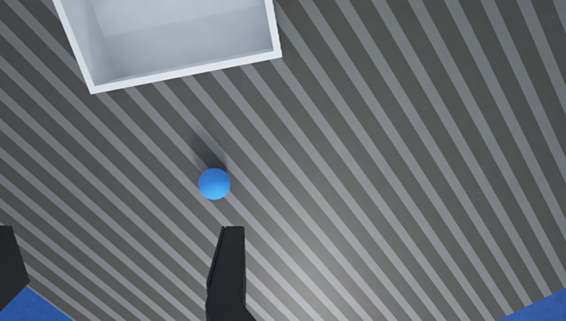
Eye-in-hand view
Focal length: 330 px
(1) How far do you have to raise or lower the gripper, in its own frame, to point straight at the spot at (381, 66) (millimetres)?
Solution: up by 13 mm
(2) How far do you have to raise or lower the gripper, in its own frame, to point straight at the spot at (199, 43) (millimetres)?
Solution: up by 41 mm
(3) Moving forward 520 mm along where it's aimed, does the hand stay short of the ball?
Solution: no
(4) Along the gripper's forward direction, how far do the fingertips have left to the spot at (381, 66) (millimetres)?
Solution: around 357 mm
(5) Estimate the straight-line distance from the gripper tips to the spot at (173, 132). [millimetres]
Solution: around 381 mm
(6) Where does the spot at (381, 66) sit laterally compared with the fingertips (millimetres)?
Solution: right by 172 mm
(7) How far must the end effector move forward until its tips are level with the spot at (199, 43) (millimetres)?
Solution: around 355 mm
